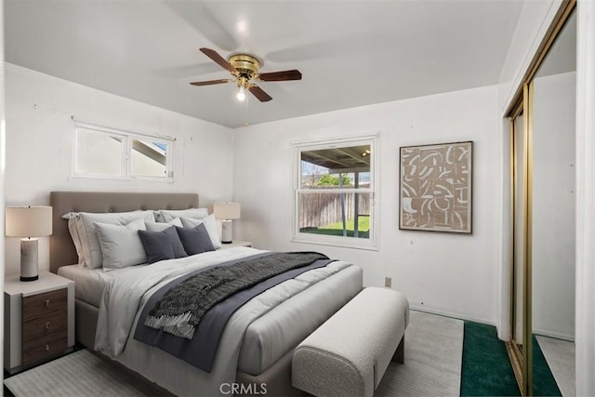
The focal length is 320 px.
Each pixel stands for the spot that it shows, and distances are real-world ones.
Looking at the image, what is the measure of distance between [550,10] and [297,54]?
65.2 inches

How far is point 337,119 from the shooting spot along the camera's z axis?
4176mm

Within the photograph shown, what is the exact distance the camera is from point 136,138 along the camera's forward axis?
384cm

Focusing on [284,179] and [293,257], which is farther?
[284,179]

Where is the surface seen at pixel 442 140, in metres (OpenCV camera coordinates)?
(1.58, -0.63, 3.48)

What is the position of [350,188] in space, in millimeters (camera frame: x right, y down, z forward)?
(698, -134, 4164)

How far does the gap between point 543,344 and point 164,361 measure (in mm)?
2078

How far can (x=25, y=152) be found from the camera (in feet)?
9.51

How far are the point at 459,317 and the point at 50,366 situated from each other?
12.2ft

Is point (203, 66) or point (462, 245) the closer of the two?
point (203, 66)

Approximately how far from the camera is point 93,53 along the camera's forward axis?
102 inches

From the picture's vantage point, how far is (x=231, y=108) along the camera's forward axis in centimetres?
405

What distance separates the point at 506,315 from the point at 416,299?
2.99ft

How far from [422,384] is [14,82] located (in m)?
4.14

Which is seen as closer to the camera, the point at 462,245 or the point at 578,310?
the point at 578,310

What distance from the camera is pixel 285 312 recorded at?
1.93 m

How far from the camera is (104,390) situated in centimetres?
214

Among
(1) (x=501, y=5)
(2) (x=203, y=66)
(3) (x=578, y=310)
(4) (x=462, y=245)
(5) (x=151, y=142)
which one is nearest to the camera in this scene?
(3) (x=578, y=310)

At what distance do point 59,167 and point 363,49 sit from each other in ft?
10.1

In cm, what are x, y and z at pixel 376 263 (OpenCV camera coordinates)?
(96, 79, 389)

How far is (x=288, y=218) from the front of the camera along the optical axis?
4594 millimetres

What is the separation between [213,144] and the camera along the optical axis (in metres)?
4.81

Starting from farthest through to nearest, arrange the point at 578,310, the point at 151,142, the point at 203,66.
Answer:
the point at 151,142
the point at 203,66
the point at 578,310
